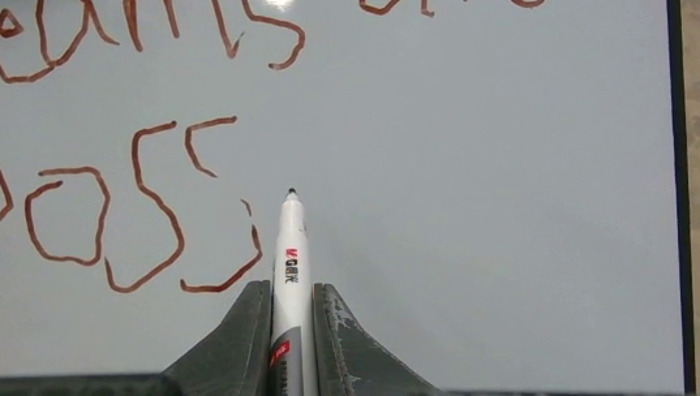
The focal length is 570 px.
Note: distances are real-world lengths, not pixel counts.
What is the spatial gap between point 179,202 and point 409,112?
11.4cm

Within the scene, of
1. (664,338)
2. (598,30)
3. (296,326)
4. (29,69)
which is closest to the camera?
(296,326)

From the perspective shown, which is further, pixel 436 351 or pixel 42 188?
pixel 436 351

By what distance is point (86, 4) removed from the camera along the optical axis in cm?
23.9

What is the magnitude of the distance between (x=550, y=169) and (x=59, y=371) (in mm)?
260

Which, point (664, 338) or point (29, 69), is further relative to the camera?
point (664, 338)

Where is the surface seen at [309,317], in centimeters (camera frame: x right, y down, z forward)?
(-1.0, 2.7, 13.0)

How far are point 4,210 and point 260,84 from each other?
0.445 feet

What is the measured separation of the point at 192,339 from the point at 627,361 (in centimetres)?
21.7

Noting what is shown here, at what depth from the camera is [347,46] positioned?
25.4 cm

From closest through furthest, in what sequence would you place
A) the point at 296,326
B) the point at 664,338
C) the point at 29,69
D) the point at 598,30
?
the point at 296,326, the point at 29,69, the point at 598,30, the point at 664,338

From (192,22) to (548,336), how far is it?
0.225 m

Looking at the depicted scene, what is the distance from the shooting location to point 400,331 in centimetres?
27.8

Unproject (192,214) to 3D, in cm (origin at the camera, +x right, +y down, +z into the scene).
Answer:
(-7.4, 0.8, 26.0)

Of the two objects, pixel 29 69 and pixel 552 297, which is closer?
pixel 29 69

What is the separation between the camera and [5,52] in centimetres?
24.0

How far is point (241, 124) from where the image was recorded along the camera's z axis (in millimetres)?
254

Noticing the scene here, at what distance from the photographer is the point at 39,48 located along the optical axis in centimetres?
24.1

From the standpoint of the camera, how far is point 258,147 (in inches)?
10.10

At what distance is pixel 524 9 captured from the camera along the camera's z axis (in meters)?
0.260

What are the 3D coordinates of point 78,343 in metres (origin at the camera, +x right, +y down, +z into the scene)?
(-0.135, 0.072, 0.270)

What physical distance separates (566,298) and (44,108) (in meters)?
0.262

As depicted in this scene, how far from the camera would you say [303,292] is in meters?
0.137
